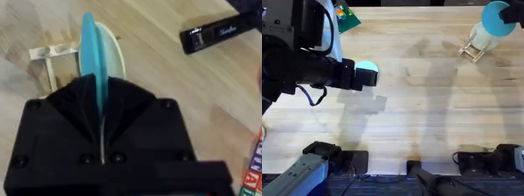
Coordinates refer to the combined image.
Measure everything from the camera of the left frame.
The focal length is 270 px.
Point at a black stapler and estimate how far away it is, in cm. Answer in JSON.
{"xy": [218, 30], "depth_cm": 42.7}
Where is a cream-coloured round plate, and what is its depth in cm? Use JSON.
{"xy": [113, 57], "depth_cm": 29.5}
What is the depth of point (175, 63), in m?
0.466
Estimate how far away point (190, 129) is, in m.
0.469
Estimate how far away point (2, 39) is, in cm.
36.8
